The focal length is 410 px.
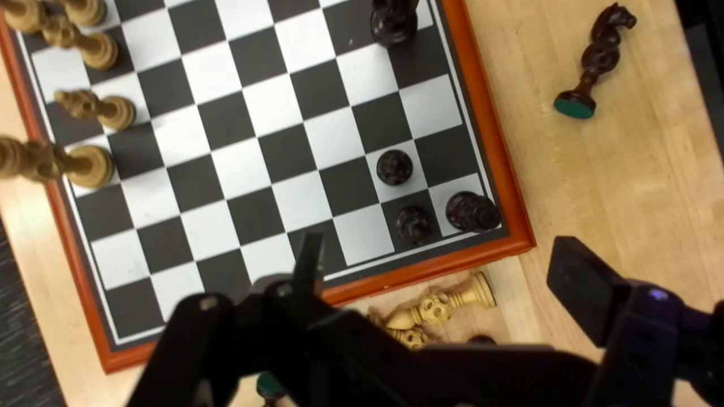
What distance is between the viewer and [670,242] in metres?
0.342

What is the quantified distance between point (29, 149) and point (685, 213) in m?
0.488

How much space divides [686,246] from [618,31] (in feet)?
0.605

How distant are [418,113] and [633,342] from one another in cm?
25.9

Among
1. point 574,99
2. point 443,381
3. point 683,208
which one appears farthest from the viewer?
point 683,208

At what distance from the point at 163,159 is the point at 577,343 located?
37.7 centimetres

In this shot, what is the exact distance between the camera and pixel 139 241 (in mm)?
342

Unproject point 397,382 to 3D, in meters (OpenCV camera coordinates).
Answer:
(0.006, 0.032, 0.074)

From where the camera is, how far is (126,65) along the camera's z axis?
0.336 metres

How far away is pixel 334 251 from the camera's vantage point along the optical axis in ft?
1.100

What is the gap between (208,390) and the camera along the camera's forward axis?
83mm

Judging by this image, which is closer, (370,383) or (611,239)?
(370,383)

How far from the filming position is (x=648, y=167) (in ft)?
1.113

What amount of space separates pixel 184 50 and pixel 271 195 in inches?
5.34

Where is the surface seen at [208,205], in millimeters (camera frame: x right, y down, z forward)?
(-126, 1, 338)

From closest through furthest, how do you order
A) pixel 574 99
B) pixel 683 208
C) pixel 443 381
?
1. pixel 443 381
2. pixel 574 99
3. pixel 683 208

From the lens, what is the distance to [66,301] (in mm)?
366

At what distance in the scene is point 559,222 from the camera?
0.345 metres

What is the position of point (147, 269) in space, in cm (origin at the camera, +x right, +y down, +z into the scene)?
(-17.8, 5.4, 34.3)

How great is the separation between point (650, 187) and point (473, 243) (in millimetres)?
155

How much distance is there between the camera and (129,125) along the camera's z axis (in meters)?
0.334

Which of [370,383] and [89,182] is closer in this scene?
[370,383]

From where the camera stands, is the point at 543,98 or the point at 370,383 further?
the point at 543,98
